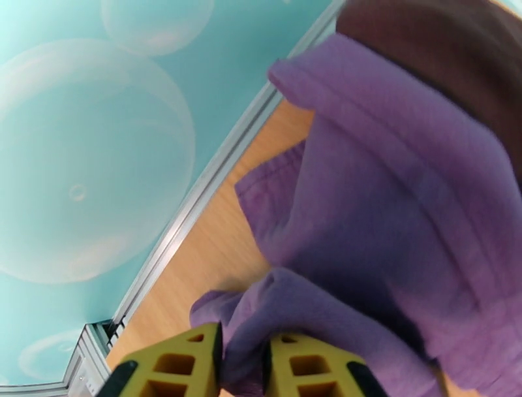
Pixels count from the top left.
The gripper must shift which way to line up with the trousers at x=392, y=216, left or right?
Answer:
Right.
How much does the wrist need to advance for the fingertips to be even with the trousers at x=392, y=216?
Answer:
About 4.2 centimetres.
